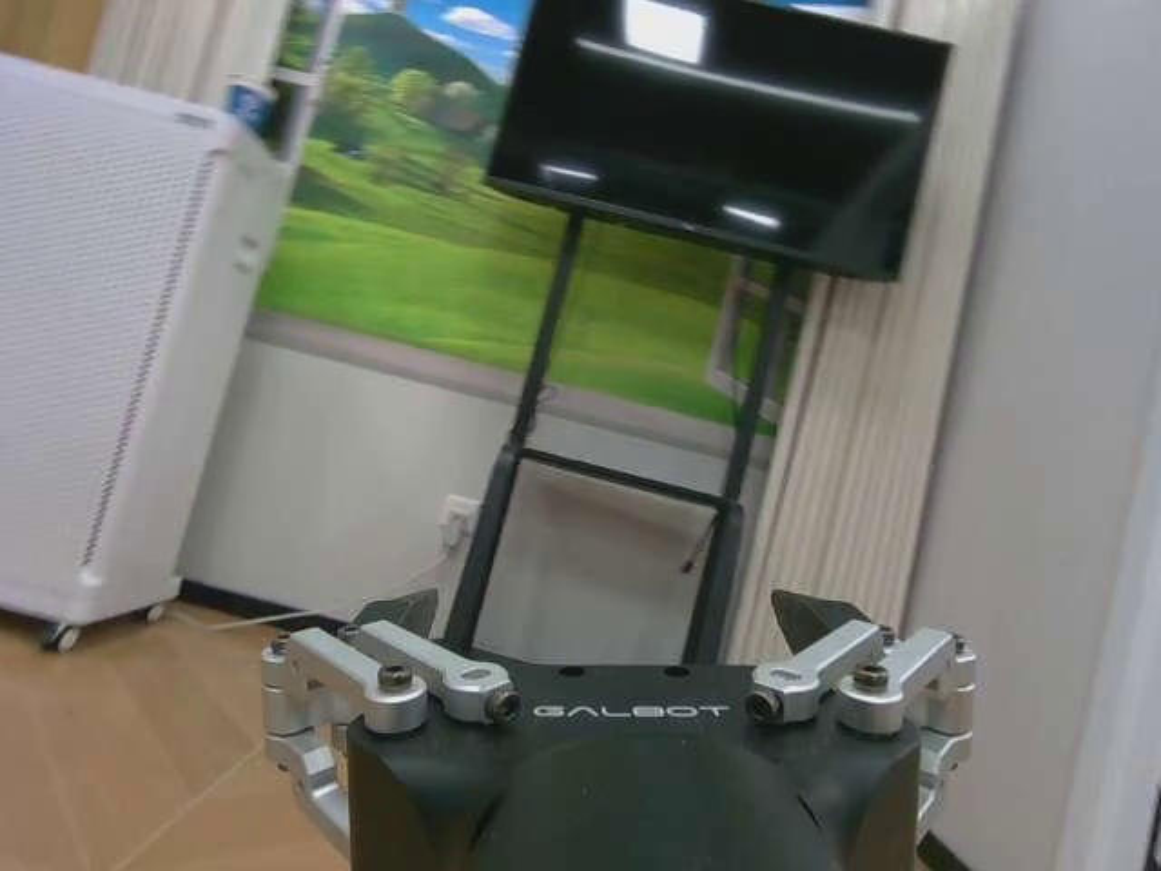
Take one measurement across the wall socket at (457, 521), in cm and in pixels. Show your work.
True span ≈ 13.0 cm
Edge pixels: (451, 549), (463, 498)
Span in pixels = √((463 − 451)² + (549 − 498)²) = 52 px
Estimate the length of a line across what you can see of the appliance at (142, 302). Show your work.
True span ≈ 102.4 cm
Edge pixels: (142, 93), (142, 608)
Span in pixels = 608 − 93 = 515 px
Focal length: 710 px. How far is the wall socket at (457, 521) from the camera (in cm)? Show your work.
Distance from the camera = focal length × true span / span in pixels = 710 × 13.0 / 52 = 177.5 cm
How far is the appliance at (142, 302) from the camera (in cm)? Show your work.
Distance from the camera = focal length × true span / span in pixels = 710 × 102.4 / 515 = 141.2 cm
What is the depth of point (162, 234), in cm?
133.2
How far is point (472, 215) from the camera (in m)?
1.83
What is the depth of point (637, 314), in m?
1.82
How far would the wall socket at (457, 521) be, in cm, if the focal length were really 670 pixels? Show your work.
Distance from the camera = focal length × true span / span in pixels = 670 × 13.0 / 52 = 167.5 cm
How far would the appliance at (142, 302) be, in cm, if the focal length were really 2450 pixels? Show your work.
Distance from the camera = focal length × true span / span in pixels = 2450 × 102.4 / 515 = 487.1 cm
